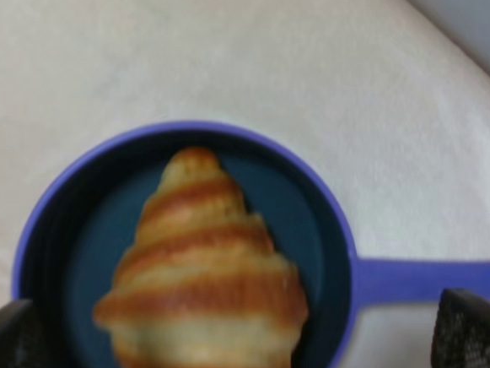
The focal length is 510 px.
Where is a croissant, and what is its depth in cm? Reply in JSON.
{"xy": [203, 311], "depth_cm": 17.7}
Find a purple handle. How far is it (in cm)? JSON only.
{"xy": [384, 281], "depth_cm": 22.4}
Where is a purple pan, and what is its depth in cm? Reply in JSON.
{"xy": [78, 232], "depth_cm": 24.0}
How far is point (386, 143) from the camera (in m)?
0.26
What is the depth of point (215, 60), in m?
0.24
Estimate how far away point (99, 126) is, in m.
0.24
